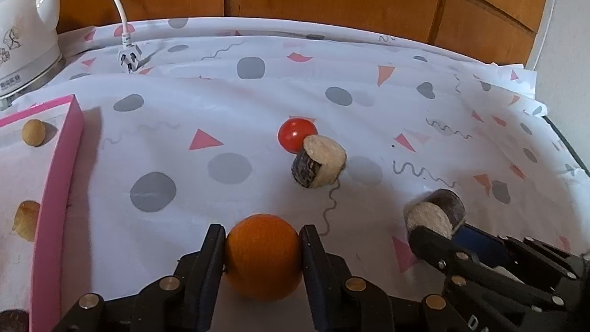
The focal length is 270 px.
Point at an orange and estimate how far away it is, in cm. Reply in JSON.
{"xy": [262, 249], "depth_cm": 10.4}
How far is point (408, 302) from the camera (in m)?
0.07
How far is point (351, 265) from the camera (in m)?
0.14
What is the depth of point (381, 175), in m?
0.20
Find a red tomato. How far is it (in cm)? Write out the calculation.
Position in the image: (291, 133)
Endpoints: (282, 146), (308, 120)
Size in the image = √((308 - 282)² + (146 - 120)²) = 37 px
True size ≈ 2.8 cm
Distance from the camera = focal length · true size / size in the image = 270 · 2.8 / 37 = 20.4 cm
